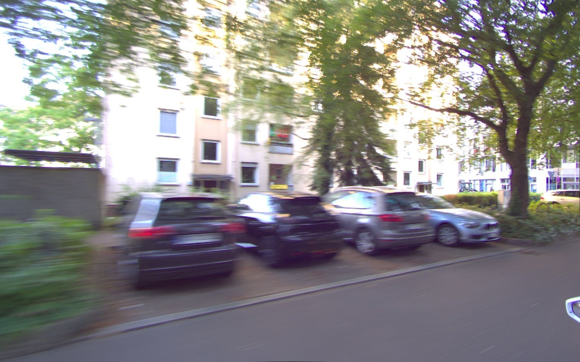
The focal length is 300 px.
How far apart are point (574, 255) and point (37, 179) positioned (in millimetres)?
13575

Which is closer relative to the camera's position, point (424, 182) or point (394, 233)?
point (394, 233)

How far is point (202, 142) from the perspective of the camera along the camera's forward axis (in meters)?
21.7

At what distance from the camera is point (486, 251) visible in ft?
24.1

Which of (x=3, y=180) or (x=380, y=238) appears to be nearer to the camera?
(x=380, y=238)

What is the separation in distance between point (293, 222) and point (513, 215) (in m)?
8.58

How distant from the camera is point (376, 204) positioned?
22.9 ft

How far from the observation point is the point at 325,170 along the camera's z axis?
15356mm

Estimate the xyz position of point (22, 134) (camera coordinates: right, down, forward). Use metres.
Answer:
(-20.66, -3.61, 22.74)

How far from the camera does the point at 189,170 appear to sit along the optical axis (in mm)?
18229

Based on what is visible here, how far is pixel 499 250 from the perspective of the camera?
7.56 m

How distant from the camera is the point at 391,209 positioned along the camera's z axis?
6688 millimetres

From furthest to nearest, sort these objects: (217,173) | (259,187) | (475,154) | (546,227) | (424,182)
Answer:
1. (424,182)
2. (259,187)
3. (217,173)
4. (475,154)
5. (546,227)

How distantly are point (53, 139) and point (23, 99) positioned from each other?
222 inches

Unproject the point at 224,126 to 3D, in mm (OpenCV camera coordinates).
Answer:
(-4492, -3629, 19720)

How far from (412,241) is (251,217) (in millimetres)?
4121

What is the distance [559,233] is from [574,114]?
35.8ft

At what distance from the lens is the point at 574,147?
18.5 metres

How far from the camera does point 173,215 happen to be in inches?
171

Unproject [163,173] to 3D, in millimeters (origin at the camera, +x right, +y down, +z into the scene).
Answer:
(-7661, -543, 17697)

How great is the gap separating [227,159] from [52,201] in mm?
11719

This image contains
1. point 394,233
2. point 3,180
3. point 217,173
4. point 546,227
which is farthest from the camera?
point 217,173

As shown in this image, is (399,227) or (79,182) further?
(79,182)
